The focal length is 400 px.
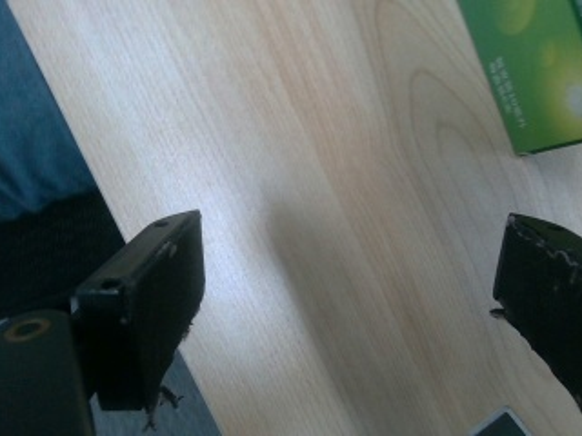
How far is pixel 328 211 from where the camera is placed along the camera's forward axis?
0.148m

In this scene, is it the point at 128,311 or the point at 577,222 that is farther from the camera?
the point at 577,222

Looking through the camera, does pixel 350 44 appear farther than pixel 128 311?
Yes

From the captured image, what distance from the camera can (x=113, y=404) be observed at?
70 millimetres

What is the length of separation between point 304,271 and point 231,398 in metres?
0.057

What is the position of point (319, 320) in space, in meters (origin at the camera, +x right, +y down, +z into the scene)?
(0.011, 0.039, 0.150)

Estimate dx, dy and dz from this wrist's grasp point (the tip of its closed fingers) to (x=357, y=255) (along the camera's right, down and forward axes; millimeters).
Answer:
(11, 8, 36)

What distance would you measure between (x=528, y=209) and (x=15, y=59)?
0.255 meters

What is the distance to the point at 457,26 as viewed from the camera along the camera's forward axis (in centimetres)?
14.1

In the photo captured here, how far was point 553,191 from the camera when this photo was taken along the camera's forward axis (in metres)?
0.142

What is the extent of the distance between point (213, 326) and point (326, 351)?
0.144 ft

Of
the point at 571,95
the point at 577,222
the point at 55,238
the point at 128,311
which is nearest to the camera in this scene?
the point at 128,311

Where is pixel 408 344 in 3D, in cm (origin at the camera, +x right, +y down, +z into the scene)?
(4.5, 4.8, 14.8)

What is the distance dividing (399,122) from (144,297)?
0.111 metres

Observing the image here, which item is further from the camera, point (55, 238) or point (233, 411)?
point (55, 238)

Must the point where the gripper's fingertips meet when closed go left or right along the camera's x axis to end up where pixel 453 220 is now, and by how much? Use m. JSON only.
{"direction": "right", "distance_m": 0.046}

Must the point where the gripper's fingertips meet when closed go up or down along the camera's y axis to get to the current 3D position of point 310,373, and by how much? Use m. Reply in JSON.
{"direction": "down", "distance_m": 0.053}

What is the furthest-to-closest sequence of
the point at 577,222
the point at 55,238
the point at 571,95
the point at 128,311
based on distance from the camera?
the point at 55,238, the point at 577,222, the point at 571,95, the point at 128,311

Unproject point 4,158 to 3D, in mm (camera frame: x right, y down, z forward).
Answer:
(-167, -35, 239)

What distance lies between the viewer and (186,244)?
8.9cm

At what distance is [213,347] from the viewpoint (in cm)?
15.3

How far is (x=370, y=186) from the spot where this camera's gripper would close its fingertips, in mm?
42

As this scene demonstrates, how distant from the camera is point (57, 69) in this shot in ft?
0.499

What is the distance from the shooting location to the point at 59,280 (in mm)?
315

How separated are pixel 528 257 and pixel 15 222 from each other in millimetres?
344

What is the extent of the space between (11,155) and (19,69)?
0.052 m

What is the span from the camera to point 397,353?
0.486 ft
